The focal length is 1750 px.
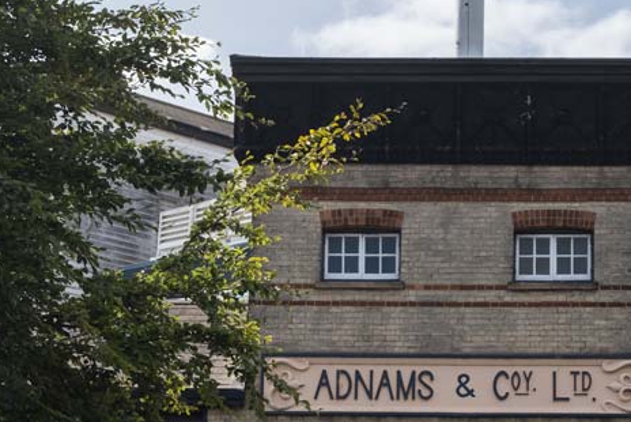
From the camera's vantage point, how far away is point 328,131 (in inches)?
732

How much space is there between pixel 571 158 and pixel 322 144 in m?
5.36

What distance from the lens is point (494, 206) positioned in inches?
864

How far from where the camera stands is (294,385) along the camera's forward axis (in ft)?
70.8

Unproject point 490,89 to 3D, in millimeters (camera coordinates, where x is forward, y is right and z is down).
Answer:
(22341, 2237, -1560)

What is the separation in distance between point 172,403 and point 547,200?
7524mm

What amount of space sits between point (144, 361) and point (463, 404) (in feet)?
23.1

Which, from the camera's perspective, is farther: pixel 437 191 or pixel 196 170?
pixel 437 191

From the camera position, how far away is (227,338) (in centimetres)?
1575

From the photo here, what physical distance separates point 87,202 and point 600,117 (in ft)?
28.7

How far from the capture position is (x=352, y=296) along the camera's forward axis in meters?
21.8

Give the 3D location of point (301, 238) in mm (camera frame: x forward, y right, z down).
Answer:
(22116, -178, 351)

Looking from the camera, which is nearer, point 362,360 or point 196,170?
point 196,170

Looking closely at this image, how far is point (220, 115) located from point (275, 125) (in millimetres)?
6316

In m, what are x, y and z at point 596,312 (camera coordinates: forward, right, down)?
(21.45, 3.46, 1.25)

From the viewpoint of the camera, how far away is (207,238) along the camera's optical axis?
653 inches

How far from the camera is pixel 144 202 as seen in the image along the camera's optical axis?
3865 centimetres

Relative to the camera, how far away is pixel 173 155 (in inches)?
654

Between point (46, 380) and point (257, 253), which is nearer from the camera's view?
point (46, 380)

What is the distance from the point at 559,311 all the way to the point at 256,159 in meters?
4.64

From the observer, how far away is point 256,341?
1636 centimetres
